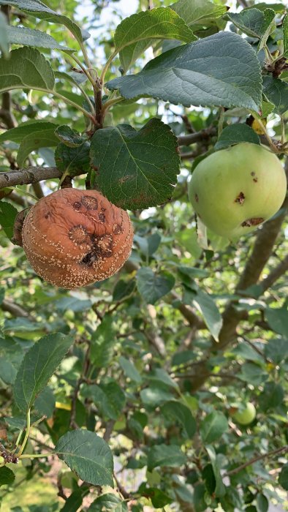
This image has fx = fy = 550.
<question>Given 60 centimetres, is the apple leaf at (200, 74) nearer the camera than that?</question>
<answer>Yes</answer>
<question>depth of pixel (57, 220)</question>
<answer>33 centimetres</answer>
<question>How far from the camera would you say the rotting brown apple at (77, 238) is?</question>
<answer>33 centimetres</answer>
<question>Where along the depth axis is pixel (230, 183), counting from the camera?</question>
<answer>37 centimetres</answer>
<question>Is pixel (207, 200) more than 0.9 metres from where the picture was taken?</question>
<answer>No</answer>
